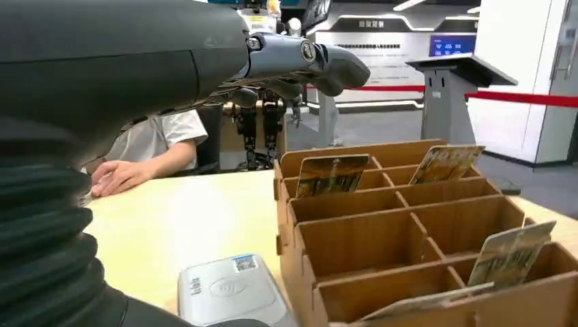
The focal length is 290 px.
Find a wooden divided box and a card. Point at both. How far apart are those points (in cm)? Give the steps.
Wooden divided box: at (379, 243), depth ≈ 24.1 cm
Card: at (330, 175), depth ≈ 23.1 cm
Gap in the image plane ≈ 7.1 cm
Depth gap = 24.1 - 23.1 = 1.0 cm
Total distance = √(gap in the image plane² + depth gap²) = √(7.1² + 1.0²) = 7.2 cm
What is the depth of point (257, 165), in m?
2.280
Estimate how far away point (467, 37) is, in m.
4.669
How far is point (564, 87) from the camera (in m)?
2.173
